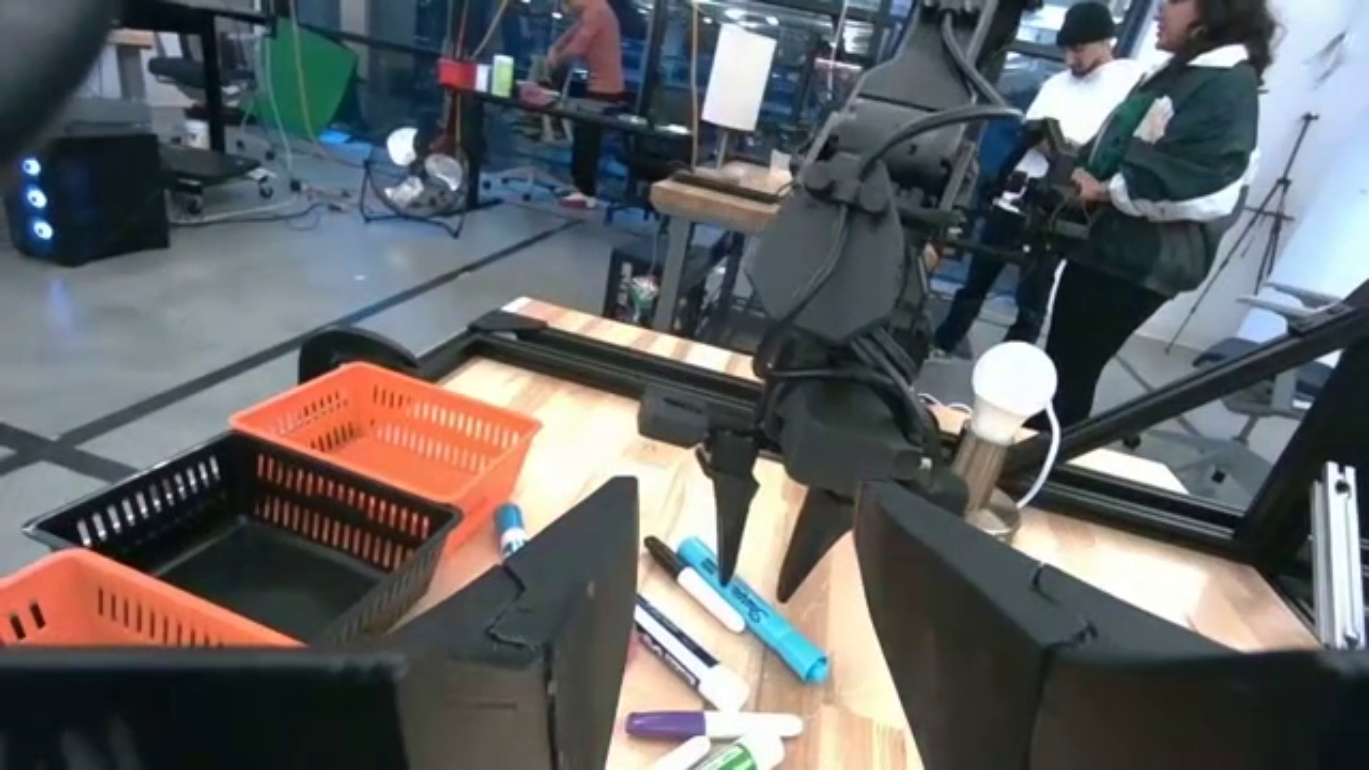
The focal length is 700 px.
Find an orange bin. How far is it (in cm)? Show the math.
Position in the image: (439, 445)
Opposite edges: (310, 381), (508, 496)
Size in pixels = √((508 - 310)² + (496 - 381)²) = 229 px
Physical size ≈ 15.3 cm
Depth = focal length × physical size / size in pixels = 700 × 15.3 / 229 = 46.8 cm
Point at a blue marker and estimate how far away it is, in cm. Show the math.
Position in the image: (766, 623)
Opposite edges: (682, 542), (825, 677)
Size in pixels = √((825 - 682)² + (677 - 542)²) = 197 px
Physical size ≈ 11.7 cm
Depth = focal length × physical size / size in pixels = 700 × 11.7 / 197 = 41.6 cm
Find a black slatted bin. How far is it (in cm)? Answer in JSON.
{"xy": [287, 537], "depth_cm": 39.8}
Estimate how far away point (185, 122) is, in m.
3.74
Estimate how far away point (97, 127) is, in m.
2.71
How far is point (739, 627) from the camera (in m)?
0.40
